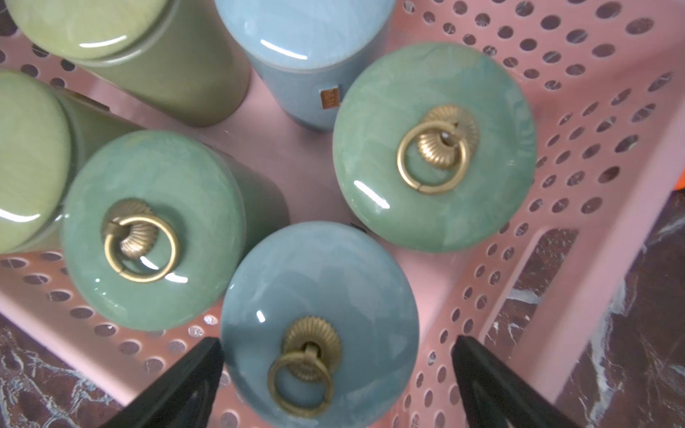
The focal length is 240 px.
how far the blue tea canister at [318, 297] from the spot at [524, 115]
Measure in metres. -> 0.100 metres
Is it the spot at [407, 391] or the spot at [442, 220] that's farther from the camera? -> the spot at [407, 391]
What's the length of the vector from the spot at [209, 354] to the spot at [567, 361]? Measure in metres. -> 0.135 metres
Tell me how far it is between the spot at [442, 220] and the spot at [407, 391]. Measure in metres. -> 0.130 metres
